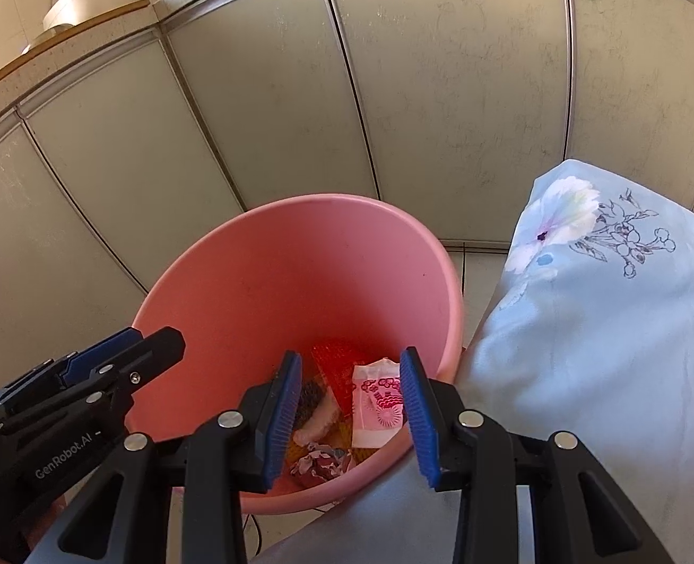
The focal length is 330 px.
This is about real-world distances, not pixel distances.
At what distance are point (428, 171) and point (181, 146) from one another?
540 mm

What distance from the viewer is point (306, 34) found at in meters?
0.453

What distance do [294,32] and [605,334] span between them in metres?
0.618

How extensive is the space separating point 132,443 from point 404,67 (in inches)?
23.50

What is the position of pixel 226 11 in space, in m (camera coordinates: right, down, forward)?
(-0.232, -0.510, 0.429)

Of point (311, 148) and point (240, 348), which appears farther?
point (311, 148)

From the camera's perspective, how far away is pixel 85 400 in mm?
78

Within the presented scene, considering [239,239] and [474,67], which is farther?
[474,67]

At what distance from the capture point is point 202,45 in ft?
1.618

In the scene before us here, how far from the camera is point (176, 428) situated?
188mm

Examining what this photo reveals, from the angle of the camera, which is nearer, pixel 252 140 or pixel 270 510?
pixel 270 510

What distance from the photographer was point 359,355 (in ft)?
1.126

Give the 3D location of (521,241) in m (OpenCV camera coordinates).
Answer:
(0.128, -0.030, 0.216)

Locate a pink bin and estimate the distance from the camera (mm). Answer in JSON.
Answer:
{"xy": [263, 273], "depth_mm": 286}

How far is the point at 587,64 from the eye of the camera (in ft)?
1.120

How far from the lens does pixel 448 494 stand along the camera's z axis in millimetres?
107

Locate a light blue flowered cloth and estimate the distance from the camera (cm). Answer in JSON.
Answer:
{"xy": [609, 327], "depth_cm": 13.0}

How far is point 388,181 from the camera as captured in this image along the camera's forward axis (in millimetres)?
675

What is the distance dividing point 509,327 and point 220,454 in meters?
0.136
